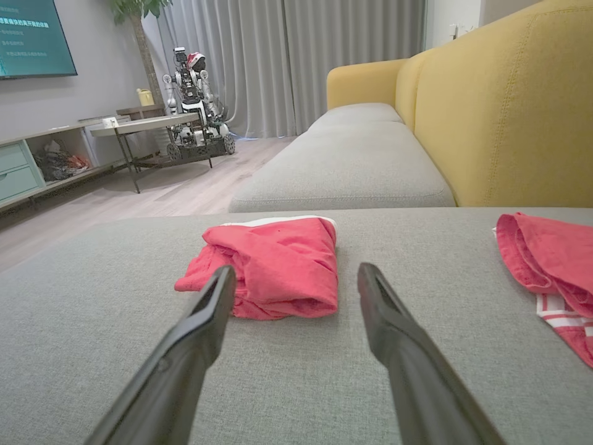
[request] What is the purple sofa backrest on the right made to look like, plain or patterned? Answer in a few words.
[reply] The backrest is yellow, and plain.
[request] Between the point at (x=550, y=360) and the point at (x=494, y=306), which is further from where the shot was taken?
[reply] point at (x=494, y=306)
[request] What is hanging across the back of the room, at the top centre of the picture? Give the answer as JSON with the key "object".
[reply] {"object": "curtain"}
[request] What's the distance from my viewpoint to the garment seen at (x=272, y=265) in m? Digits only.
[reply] 0.3
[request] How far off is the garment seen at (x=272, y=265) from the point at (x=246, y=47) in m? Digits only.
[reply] 4.1
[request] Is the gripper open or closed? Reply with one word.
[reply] Open
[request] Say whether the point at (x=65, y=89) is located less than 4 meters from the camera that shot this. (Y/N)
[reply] Y
